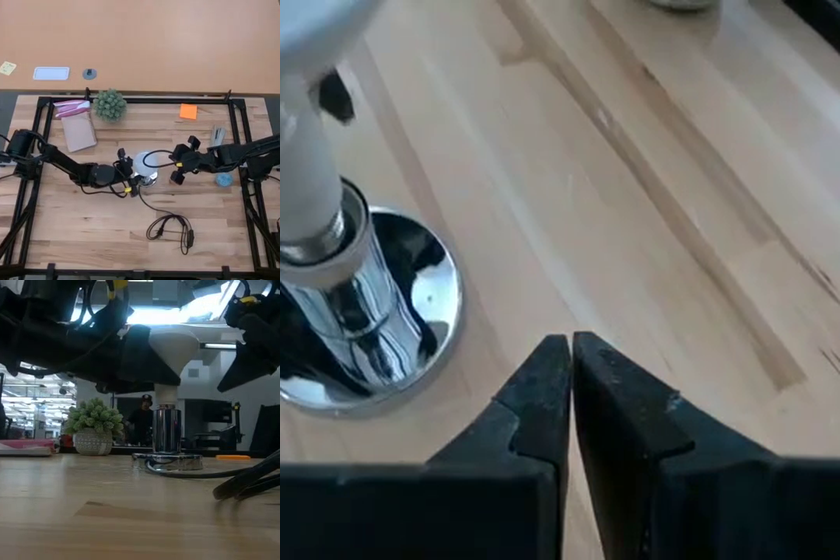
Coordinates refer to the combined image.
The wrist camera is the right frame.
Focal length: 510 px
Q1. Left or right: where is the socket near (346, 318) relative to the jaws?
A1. left

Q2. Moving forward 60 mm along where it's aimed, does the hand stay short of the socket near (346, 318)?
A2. yes

